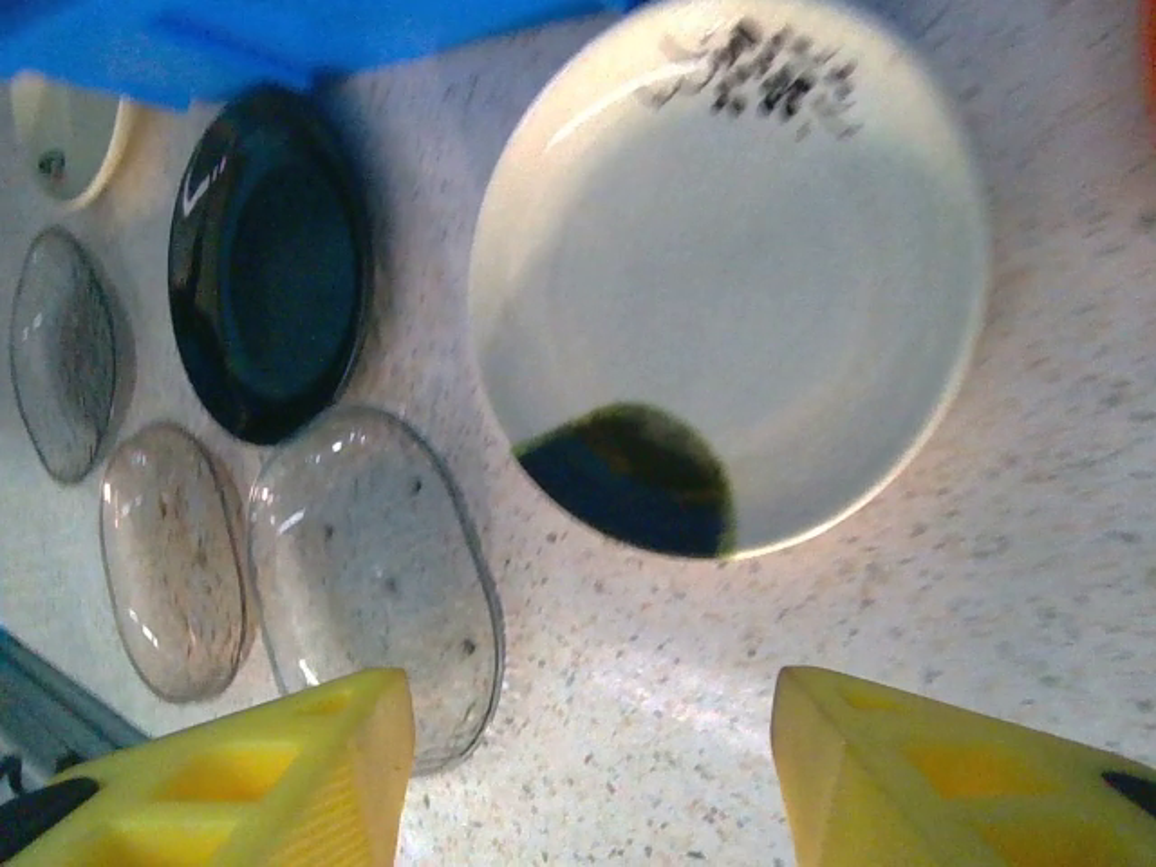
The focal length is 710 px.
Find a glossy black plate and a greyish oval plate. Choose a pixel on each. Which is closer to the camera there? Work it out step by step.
Glossy black plate: at (271, 262), depth ≈ 31.8 cm
Greyish oval plate: at (64, 353), depth ≈ 46.1 cm
Comparison: 31.8 < 46.1
Closer to the camera: glossy black plate
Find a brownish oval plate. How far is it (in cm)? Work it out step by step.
Position in the image: (172, 560)
Edge pixels: (160, 421), (189, 701)
Apparent span = √((189 - 160)² + (701 - 421)²) = 281 px
Actual span ≈ 16.1 cm
Distance from the camera = focal length × actual span / apparent span = 710 × 16.1 / 281 = 40.7 cm
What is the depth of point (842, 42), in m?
0.167
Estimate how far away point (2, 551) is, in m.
0.565
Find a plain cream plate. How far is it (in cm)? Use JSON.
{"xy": [64, 127], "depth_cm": 42.8}
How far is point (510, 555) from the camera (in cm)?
25.7
